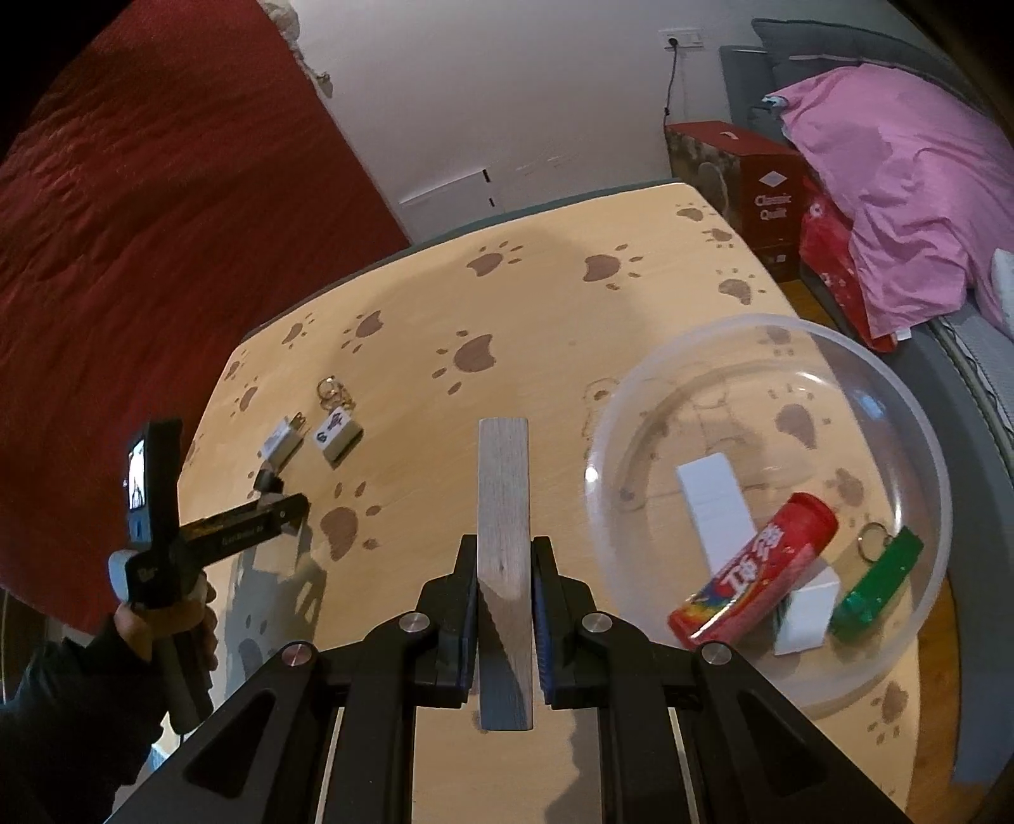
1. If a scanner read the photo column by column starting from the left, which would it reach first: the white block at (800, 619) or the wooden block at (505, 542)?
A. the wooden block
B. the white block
A. the wooden block
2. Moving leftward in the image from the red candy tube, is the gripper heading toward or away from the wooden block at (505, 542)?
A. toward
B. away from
A. toward
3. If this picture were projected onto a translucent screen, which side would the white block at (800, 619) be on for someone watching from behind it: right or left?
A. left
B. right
A. left
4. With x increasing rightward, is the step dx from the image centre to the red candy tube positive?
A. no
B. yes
B. yes
